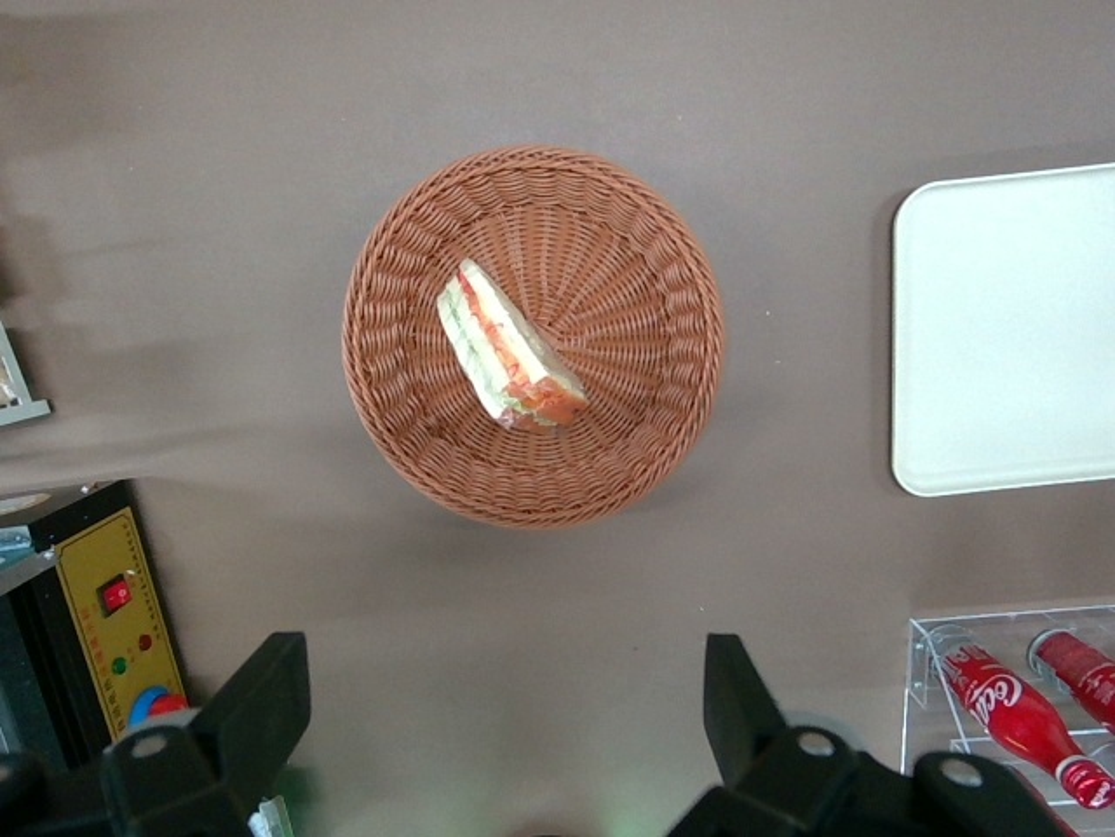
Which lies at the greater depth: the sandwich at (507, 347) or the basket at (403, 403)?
My answer is the basket.
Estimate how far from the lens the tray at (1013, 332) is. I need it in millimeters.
568 mm, roughly.
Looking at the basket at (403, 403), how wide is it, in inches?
About 11.5 in, judging by the image.
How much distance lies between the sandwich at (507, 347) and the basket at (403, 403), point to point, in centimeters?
~13.7 cm
